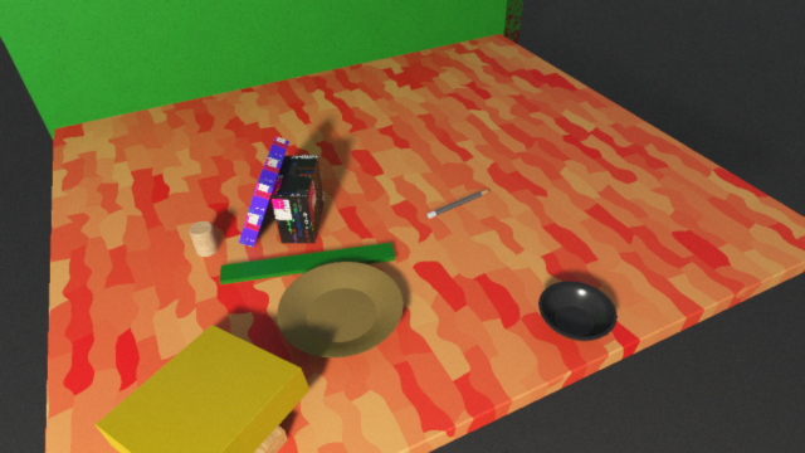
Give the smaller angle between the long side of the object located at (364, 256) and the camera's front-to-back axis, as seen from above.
Approx. 81°.
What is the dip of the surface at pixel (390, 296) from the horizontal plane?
Approx. 27°.
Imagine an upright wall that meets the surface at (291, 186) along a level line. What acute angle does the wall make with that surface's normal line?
Approx. 0°.
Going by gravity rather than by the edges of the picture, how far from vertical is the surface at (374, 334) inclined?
Approx. 64°.
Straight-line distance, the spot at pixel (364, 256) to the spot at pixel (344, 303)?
Approx. 0.094 m.
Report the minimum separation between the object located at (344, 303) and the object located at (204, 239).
Approx. 0.158 m.
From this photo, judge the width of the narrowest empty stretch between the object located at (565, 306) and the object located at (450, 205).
Approx. 0.232 m.
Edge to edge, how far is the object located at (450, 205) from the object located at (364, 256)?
Approx. 0.088 m.
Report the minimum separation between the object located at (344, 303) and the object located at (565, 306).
Approx. 0.178 m.
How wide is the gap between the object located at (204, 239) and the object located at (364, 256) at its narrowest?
Approx. 0.036 m.
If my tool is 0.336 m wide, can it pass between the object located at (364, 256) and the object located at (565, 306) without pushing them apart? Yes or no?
No.
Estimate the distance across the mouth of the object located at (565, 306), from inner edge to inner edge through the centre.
Approx. 0.090 m.
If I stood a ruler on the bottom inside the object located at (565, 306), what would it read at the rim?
Approx. 0.024 m.
